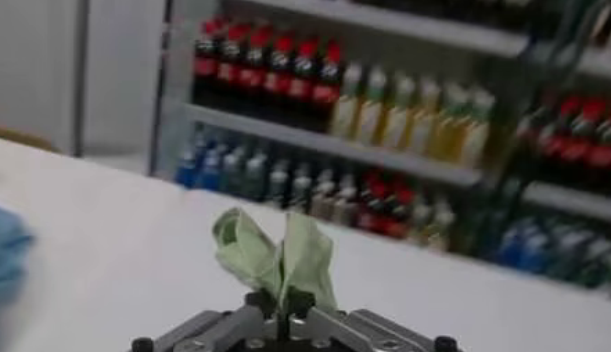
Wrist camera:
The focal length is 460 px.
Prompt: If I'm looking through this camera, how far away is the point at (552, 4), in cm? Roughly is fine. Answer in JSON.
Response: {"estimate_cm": 118}

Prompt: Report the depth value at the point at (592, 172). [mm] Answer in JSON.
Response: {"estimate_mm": 1357}

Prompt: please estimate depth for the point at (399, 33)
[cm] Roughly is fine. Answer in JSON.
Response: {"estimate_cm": 155}

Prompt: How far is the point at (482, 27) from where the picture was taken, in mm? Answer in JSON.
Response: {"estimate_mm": 1288}

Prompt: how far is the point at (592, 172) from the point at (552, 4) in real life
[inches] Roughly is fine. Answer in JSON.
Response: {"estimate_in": 19}

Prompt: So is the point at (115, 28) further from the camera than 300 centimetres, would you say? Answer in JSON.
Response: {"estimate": false}

